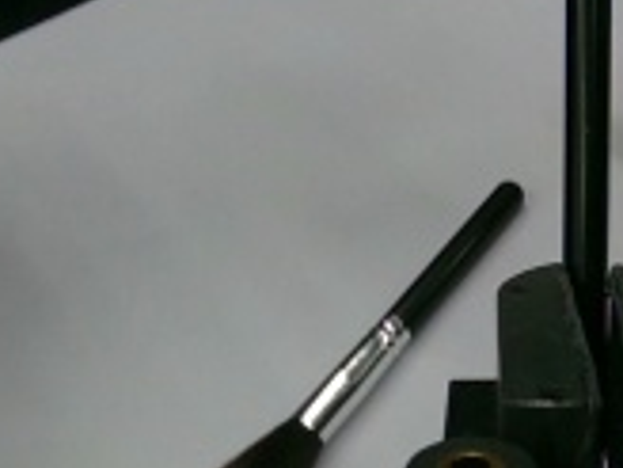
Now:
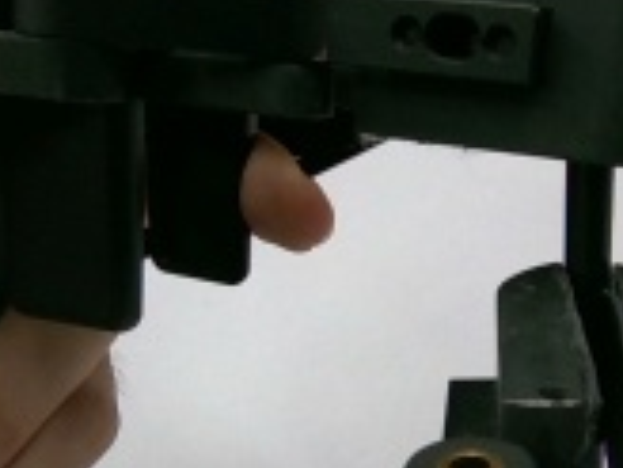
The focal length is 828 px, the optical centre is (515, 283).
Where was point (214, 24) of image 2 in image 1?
moved
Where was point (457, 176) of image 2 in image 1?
out of view
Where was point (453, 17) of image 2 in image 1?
out of view
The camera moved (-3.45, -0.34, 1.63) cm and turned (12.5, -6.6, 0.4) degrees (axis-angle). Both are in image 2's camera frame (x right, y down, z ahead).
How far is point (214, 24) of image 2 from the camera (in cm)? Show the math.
Same point in image 1: it moved, so can't triangulate
Depth by eye ≈ 7.4 cm
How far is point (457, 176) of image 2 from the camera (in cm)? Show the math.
Same point in image 1: out of view, so can't triangulate
Depth by eye ≈ 46.9 cm
